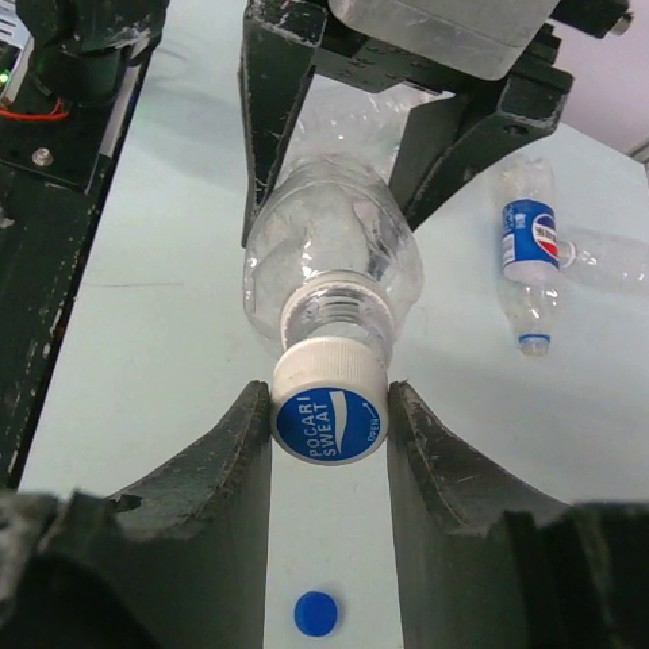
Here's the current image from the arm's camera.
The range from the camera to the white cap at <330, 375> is 13.2 cm.
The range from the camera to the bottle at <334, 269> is 16.5 cm.
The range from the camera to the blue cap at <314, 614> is 41.6 cm.
